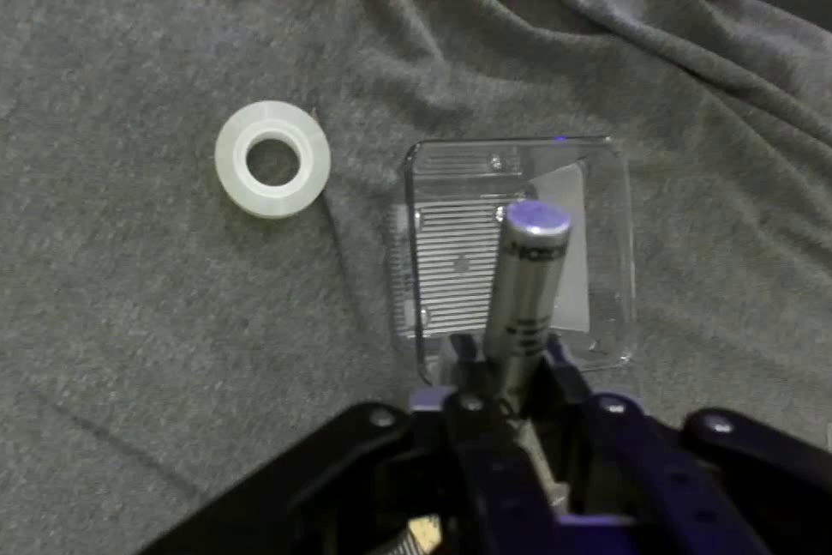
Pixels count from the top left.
In the real world, how wide is the tape roll located at [265, 121]?
=> 53 millimetres.
If I'm looking through this camera, how far away is the tape roll located at [265, 121]?
=> 295 millimetres.
